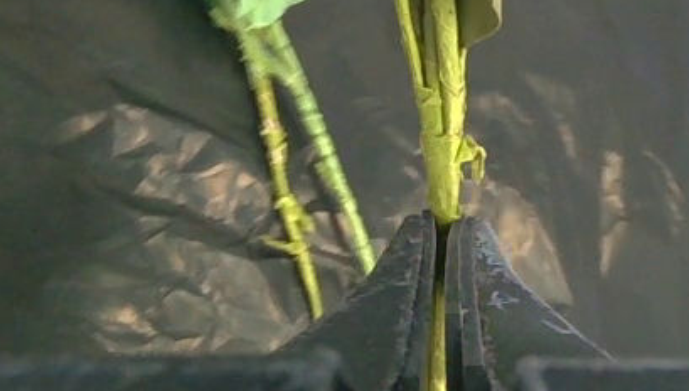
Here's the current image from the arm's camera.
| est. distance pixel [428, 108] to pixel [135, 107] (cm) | 17.9 |
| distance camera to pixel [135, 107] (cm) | 28.2 |
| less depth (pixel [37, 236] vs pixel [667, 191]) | pixel [37, 236] |
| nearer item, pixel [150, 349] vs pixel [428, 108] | pixel [428, 108] |
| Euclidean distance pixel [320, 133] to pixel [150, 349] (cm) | 10.3 |
